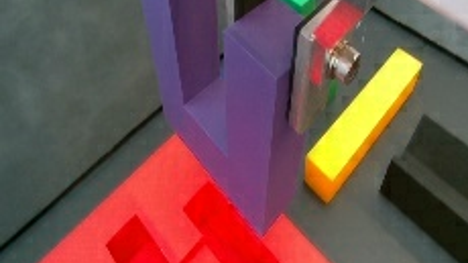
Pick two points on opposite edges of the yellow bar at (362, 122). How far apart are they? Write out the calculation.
Actual size ≈ 20.1 cm
Endpoints: (311, 187), (414, 58)
Apparent size = sqrt((414 - 311)^2 + (187 - 58)^2) = 165 px
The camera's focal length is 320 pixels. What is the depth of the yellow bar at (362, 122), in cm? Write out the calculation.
Depth = focal length * actual size / apparent size = 320 * 20.1 / 165 = 39.0 cm
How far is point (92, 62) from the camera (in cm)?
39.7
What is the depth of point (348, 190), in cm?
37.9
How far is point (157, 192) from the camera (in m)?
0.32
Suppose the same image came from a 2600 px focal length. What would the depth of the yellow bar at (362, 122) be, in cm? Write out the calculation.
Depth = focal length * actual size / apparent size = 2600 * 20.1 / 165 = 316.7 cm
